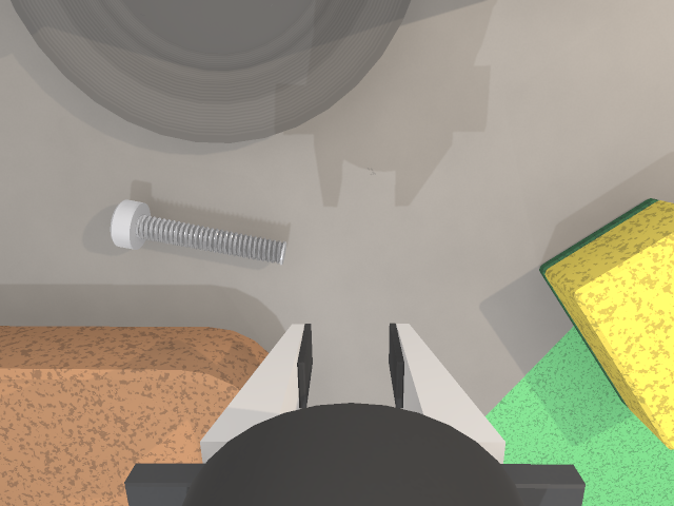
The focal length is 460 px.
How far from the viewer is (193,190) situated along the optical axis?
0.225m

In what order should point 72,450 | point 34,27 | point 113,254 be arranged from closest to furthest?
point 34,27 < point 113,254 < point 72,450

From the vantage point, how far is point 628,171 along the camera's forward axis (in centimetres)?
21.8

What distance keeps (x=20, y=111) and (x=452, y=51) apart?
0.668ft

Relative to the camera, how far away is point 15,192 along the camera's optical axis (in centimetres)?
22.8

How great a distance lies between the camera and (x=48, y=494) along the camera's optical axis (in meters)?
0.273

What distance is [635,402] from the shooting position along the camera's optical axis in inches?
8.46

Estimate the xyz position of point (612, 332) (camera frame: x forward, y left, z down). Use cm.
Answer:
(19.7, -11.8, 3.4)

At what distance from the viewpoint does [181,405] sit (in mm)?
254

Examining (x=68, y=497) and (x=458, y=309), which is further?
(x=68, y=497)

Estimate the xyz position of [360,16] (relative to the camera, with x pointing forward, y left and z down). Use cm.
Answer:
(19.1, -1.0, -9.9)

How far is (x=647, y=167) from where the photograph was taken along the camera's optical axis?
0.217m

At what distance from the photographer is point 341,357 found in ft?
0.812

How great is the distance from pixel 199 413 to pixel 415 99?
0.660ft

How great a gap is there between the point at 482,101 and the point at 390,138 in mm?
45

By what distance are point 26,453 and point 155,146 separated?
19.7 centimetres

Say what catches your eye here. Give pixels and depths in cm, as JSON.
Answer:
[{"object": "sponge", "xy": [627, 307], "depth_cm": 19.4}, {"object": "bolt", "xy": [142, 227], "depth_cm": 21.4}]
